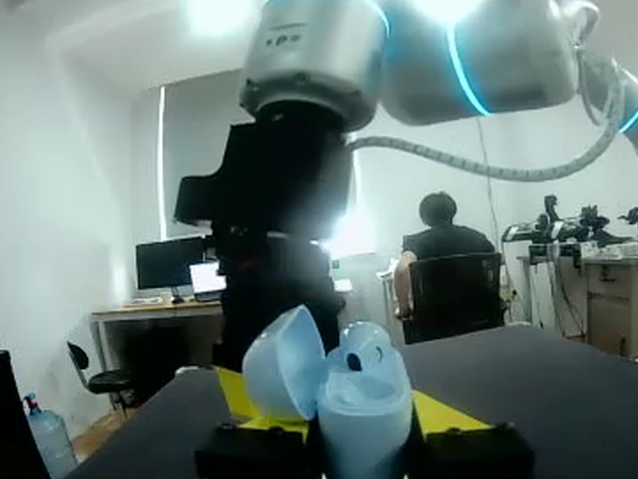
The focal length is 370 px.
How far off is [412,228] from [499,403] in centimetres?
235.8

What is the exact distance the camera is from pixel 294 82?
0.205 m

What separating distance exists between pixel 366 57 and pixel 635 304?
1.736 m

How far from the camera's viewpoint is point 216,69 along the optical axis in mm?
2677

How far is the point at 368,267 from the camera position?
8.602 feet

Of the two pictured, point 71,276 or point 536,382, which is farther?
point 71,276

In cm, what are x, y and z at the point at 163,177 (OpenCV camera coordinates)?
(-123.5, -49.0, 273.5)

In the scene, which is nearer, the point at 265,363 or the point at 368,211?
the point at 265,363

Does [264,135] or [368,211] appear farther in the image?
[368,211]

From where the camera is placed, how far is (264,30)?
21.7cm

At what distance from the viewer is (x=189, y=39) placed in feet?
7.136

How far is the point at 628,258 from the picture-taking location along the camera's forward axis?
1.228 meters

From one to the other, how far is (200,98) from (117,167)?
85.0 cm

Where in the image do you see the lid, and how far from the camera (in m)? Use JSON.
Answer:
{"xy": [283, 361], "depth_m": 0.095}

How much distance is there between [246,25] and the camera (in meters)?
2.144

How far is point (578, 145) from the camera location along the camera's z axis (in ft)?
8.302

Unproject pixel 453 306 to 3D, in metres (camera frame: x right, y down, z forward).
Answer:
(0.622, 0.313, 1.632)

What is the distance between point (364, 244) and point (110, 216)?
74.50 inches
